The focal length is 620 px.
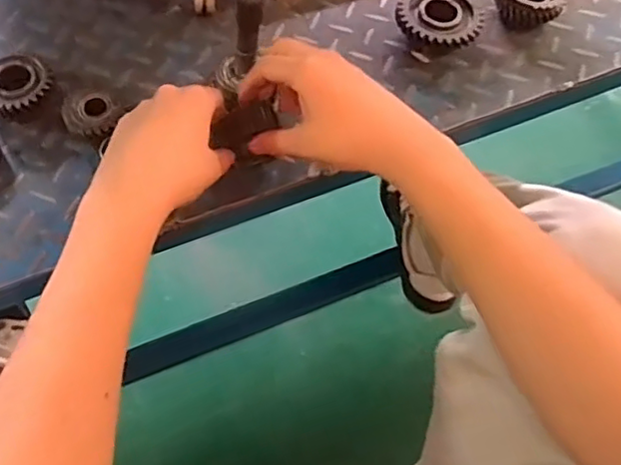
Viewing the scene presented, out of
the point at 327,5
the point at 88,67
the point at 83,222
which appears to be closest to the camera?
the point at 83,222

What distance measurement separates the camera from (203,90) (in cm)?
43.3

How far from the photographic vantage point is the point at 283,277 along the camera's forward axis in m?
1.086

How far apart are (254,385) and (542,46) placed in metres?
0.771

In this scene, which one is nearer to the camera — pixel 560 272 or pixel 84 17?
pixel 560 272

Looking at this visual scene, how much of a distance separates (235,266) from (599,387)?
0.817 m

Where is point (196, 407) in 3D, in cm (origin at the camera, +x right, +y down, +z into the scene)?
(-21.0, 30.4, 111.8)

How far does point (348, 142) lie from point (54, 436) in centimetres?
26.4

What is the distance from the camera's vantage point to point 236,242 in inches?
48.10

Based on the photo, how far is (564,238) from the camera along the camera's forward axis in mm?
482

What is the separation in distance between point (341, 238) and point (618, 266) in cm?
64.4

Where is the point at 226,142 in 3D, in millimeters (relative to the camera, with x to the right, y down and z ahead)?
(-72, -75, 501)

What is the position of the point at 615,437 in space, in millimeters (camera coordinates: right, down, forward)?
(171, 115, 410)

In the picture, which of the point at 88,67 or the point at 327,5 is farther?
the point at 327,5

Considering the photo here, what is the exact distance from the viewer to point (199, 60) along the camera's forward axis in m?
0.575

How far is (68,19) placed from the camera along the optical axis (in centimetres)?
57.1

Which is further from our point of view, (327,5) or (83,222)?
(327,5)

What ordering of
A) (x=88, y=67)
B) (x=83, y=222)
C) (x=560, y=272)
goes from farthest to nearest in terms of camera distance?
(x=88, y=67)
(x=560, y=272)
(x=83, y=222)

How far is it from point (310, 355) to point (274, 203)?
26.72 inches

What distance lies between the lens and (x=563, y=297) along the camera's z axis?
0.425 m

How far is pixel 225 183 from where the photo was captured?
1.666 feet

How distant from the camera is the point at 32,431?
0.311m

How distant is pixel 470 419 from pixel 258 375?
69.6 centimetres
